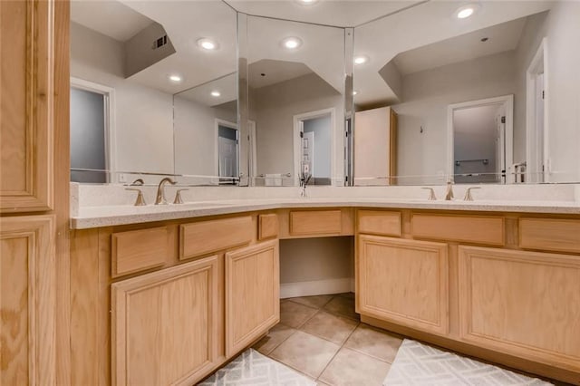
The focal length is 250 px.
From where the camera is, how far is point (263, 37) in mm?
2156

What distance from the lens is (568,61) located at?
1.51 m

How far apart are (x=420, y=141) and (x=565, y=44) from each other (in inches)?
36.9

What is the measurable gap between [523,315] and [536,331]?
0.26ft

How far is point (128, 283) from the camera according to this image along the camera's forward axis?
0.88m

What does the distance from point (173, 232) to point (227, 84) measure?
1423mm

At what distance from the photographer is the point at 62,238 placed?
2.50 ft

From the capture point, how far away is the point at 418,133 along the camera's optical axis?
208 cm

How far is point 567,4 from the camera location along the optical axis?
1509 millimetres

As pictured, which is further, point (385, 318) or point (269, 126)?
point (269, 126)

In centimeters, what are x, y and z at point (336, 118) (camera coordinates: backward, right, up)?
(-232, 43, 69)

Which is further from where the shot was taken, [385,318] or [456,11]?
[456,11]

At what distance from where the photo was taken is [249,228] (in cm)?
138

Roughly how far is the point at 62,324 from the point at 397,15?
2.76 m

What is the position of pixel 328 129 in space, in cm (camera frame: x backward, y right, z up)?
(-233, 35, 59)

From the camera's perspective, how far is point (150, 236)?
94 centimetres

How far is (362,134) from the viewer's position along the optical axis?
228cm

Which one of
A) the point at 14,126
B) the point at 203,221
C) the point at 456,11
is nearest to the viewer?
the point at 14,126

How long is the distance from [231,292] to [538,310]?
4.88ft

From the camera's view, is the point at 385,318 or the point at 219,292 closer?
the point at 219,292

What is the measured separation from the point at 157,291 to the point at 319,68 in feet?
7.14

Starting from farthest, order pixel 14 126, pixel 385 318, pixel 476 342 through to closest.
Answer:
pixel 385 318 > pixel 476 342 > pixel 14 126

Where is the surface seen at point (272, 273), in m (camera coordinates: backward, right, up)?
(-1.54, -0.11, -0.49)
